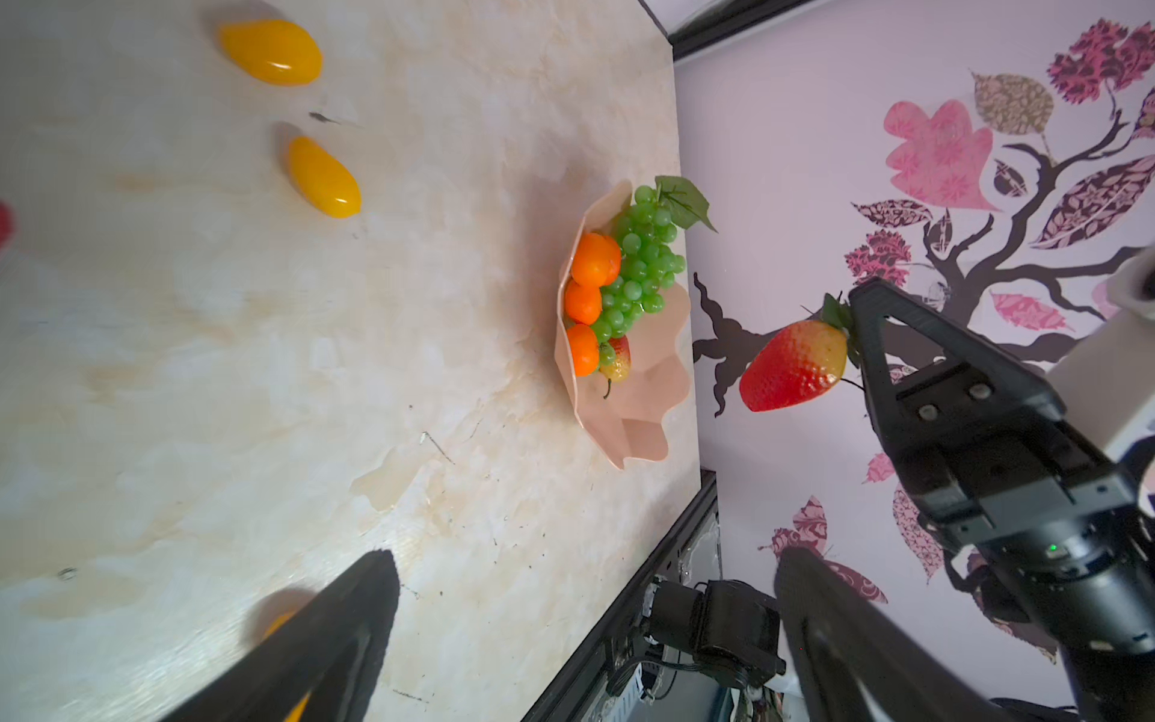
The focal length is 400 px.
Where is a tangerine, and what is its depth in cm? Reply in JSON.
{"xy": [583, 339], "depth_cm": 35.1}
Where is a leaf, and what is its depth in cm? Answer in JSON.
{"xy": [680, 191], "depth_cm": 37.9}
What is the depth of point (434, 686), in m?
0.259
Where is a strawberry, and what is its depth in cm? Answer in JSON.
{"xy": [796, 369], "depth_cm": 20.7}
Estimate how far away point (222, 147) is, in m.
0.178
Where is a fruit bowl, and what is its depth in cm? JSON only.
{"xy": [619, 419], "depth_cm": 42.0}
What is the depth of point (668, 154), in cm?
63.3
